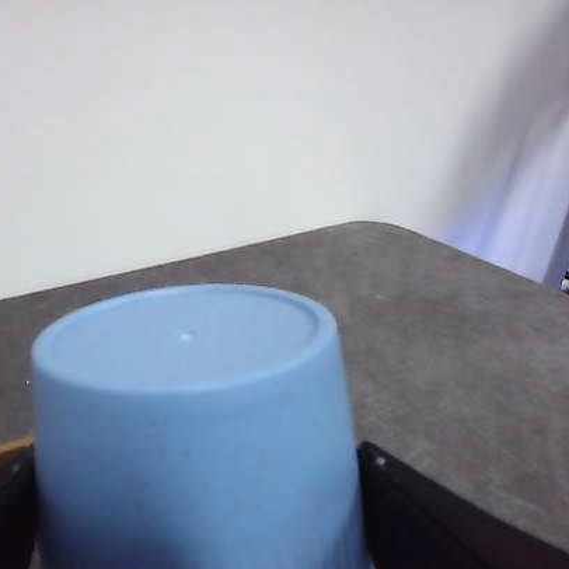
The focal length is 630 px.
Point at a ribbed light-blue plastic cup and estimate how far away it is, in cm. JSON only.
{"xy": [203, 550], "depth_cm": 9.9}
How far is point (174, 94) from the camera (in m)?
0.599
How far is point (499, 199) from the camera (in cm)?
101.5
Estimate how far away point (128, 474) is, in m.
0.098
